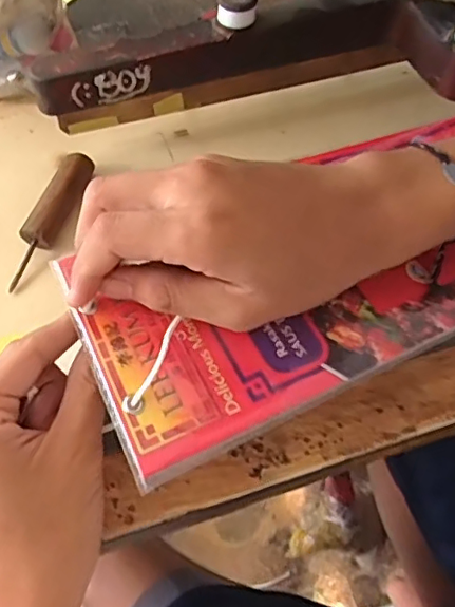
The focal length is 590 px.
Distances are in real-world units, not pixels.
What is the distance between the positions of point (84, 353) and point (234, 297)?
70 millimetres

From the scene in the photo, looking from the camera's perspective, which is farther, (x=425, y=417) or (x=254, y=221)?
(x=425, y=417)

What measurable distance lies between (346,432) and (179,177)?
0.15 m

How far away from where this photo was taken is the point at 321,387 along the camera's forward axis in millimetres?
263

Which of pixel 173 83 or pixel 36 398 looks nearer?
pixel 36 398

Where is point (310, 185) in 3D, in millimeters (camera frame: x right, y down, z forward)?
(36, -52, 255)

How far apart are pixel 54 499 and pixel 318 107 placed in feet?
0.99

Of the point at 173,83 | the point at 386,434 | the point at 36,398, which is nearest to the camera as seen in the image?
the point at 36,398

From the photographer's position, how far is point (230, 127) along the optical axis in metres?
0.39

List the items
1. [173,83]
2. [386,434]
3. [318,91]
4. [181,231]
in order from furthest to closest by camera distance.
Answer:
[318,91] > [173,83] > [386,434] > [181,231]

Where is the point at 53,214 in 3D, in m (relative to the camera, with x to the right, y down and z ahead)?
(-0.103, -0.052, 0.338)

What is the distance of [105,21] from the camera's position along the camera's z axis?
0.46m

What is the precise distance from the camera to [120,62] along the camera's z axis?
322 millimetres

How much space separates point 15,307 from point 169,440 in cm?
13.7

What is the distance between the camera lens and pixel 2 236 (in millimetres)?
350

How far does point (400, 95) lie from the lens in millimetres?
427

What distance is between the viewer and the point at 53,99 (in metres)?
0.33

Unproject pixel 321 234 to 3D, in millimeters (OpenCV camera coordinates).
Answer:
(38, -29, 247)

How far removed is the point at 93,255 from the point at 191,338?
0.06 m

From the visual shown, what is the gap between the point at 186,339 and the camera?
0.869 ft

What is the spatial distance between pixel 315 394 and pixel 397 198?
90 mm

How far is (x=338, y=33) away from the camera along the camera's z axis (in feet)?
1.20

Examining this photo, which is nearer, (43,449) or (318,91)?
(43,449)
